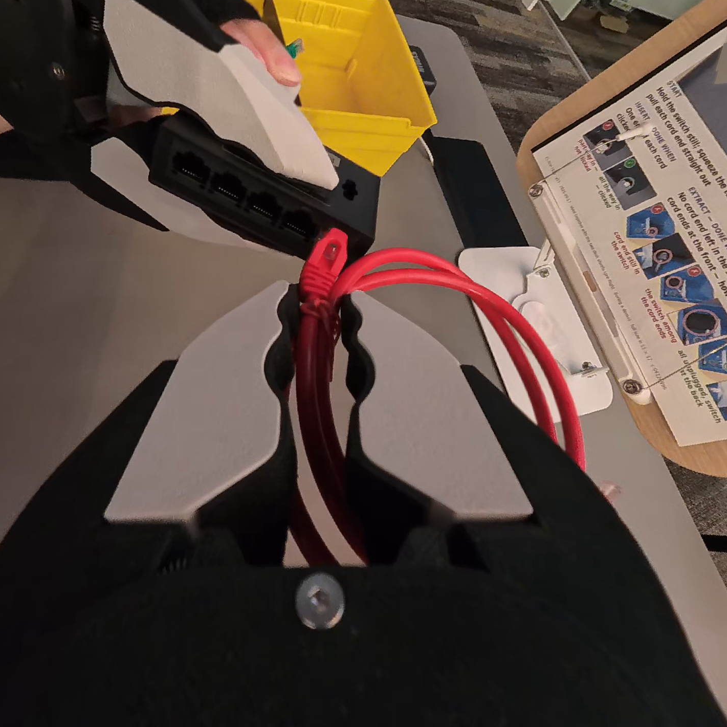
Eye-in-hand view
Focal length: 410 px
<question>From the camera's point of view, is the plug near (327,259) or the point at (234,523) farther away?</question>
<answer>The plug near (327,259).</answer>
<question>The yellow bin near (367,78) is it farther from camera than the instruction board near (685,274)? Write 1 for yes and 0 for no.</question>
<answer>1</answer>
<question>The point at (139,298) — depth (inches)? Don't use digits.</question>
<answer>Thirteen inches.</answer>
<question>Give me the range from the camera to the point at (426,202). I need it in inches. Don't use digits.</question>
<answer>Twenty-one inches.</answer>
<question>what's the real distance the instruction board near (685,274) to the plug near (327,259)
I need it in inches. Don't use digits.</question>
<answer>Thirteen inches.</answer>
